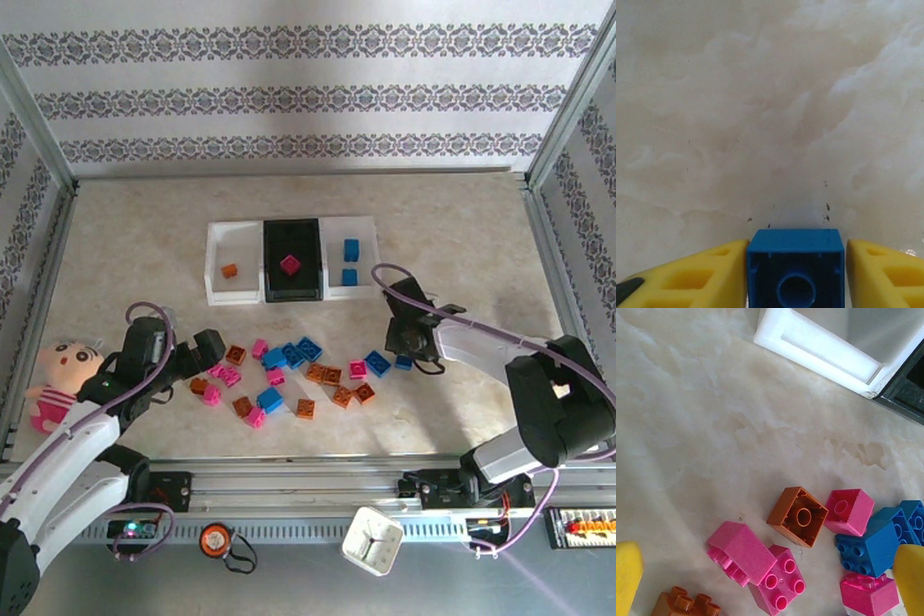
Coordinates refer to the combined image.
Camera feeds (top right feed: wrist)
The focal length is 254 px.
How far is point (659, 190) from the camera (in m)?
0.105
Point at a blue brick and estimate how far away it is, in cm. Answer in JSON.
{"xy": [795, 266], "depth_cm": 8.3}
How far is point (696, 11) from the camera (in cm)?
9.9
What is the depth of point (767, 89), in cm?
10.0
